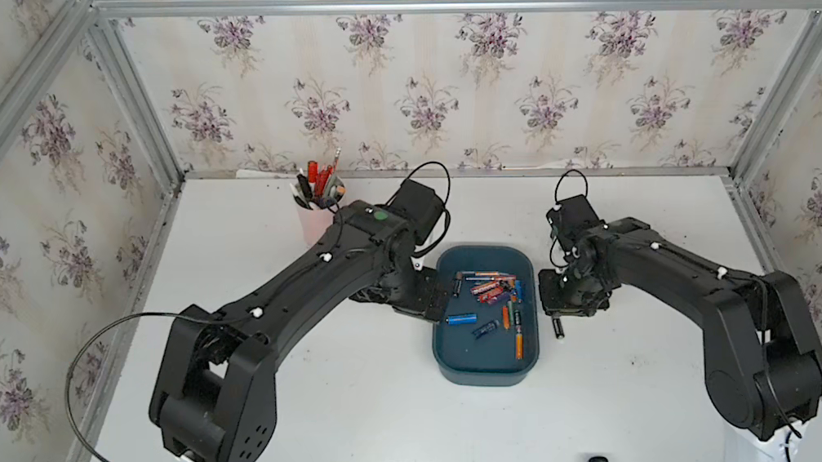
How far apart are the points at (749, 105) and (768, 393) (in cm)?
79.7
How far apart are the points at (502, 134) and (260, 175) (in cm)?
51.1
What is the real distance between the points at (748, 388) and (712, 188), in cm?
80.3
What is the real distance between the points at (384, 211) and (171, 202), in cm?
75.5
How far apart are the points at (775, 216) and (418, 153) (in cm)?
72.5
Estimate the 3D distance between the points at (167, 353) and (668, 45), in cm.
95.5
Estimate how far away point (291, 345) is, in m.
0.54
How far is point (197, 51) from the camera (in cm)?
104.9
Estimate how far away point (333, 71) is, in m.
1.09
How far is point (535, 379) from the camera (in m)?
0.94
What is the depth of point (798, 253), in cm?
112.0
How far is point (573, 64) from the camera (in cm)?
109.3
